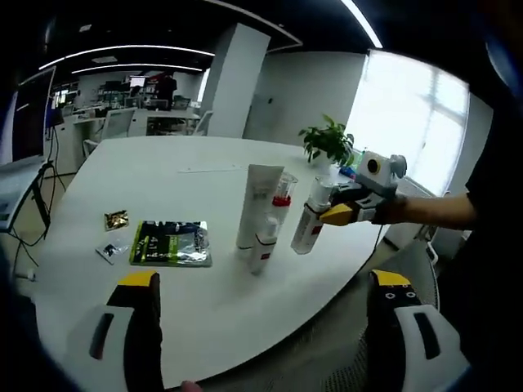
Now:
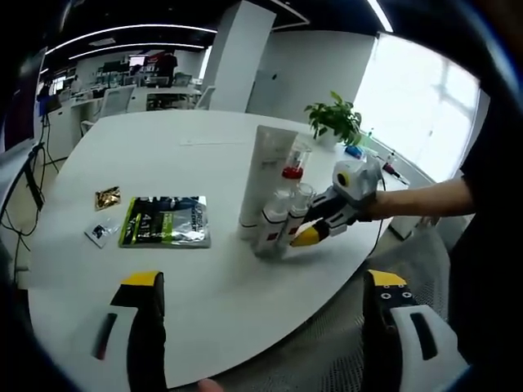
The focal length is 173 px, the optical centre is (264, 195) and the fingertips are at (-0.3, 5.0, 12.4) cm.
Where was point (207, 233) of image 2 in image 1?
[209, 254]
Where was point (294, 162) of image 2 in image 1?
[283, 192]
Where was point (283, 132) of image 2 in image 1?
[271, 168]
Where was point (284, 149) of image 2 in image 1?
[273, 182]
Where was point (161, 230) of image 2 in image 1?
[168, 251]
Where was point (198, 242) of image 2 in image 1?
[201, 261]
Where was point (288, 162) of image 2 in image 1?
[277, 192]
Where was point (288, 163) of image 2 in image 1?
[277, 193]
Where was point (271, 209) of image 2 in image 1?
[263, 233]
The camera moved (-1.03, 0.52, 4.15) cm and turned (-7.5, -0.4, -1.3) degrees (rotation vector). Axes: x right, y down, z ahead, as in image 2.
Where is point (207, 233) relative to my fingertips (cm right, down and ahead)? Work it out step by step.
In image 1: (209, 254)
Lens distortion: small
Corrected for the turn = (209, 254) rotated by (7.5, 0.4, 1.3) degrees = (211, 228)
Disparity in y = 228 - 233 = -5 px, too small to triangulate
Depth ≈ 27.4 cm
Right of the camera ≈ -9.5 cm
Down from the camera ≈ 6.4 cm
Offset = (right, down, depth) - fingertips = (-9.5, 6.4, 27.4) - (-0.3, 5.0, 12.4) = (-9.2, 1.4, 15.0) cm
Between the fingers? no
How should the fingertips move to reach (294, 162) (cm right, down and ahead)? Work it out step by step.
In image 1: (283, 192)
Lens distortion: small
Corrected for the turn = (283, 192) rotated by (7.5, 0.4, 1.3) degrees = (285, 170)
Disparity in x = 285 - 294 = -9 px, too small to triangulate
Depth ≈ 24.5 cm
Right of the camera = (x - centre x) × depth / focal length = (294 - 264) × 24.5 / 173 = 4.2 cm
Down from the camera = (y - centre y) × depth / focal length = (162 - 195) × 24.5 / 173 = -4.7 cm
Offset = (right, down, depth) - fingertips = (4.2, -4.7, 24.5) - (-0.3, 5.0, 12.4) = (4.5, -9.7, 12.1) cm
Between the fingers? no
